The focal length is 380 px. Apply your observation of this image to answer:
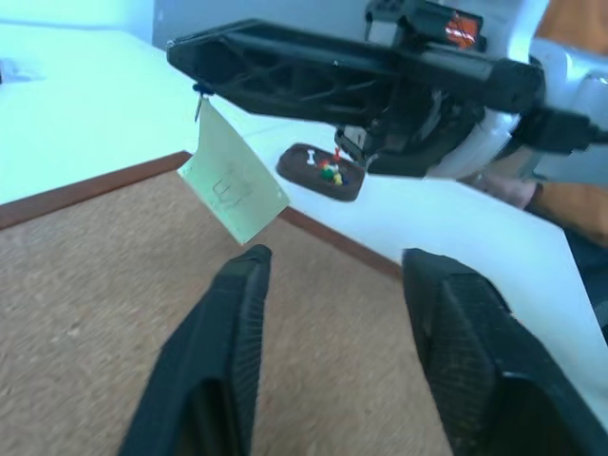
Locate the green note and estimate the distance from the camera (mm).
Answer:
[234, 180], 173 mm

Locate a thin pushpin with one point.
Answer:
(200, 91)

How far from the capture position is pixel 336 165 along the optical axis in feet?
1.277

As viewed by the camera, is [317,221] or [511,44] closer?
[511,44]

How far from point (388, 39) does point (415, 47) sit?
1.1 centimetres

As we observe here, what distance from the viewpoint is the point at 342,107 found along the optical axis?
0.134m

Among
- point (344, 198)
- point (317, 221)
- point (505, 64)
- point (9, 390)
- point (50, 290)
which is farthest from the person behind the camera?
point (344, 198)

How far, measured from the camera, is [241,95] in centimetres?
12.5

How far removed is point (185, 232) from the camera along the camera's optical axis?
9.40 inches

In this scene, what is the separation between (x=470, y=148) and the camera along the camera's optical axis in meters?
0.142

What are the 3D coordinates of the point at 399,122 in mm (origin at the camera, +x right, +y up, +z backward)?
(35, 39, -138)

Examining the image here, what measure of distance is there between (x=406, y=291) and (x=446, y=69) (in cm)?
7.2

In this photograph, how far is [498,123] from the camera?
135mm

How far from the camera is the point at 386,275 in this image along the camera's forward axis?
266 millimetres

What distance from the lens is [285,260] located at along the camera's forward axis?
24.6 cm

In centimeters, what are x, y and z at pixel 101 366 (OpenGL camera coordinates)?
(-8.2, -5.6, -15.0)

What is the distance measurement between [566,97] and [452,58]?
60mm

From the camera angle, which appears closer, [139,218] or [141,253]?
[141,253]

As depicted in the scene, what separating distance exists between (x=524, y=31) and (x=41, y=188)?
28.1cm
